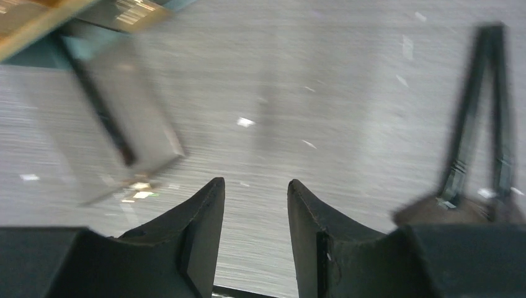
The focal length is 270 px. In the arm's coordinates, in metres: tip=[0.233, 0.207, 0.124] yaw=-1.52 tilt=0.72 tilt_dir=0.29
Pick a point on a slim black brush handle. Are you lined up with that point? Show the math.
Slim black brush handle: at (461, 152)
Spot straight below the gripper: (279, 150)
Gap right in the image ~ 0.159 m
Gap up in the image ~ 0.003 m
Image right, in the arm's axes = (cos(yaw), sin(yaw)) = (cos(-1.52), sin(-1.52)) = (0.051, -0.999)
Image up, in the arm's axes = (-sin(yaw), cos(yaw)) = (0.999, 0.051)
Move = gap right * image right + gap up * image up = 0.159 * (0.051, -0.999) + 0.003 * (0.999, 0.051) = (0.011, -0.159) m
Goal = tip + move = (0.233, 0.207) + (0.011, -0.159) = (0.244, 0.048) m
Length of the move = sqrt(0.011**2 + (-0.159)**2) = 0.159 m
Lined up (within 0.02 m)? 0.159 >= 0.02, so no
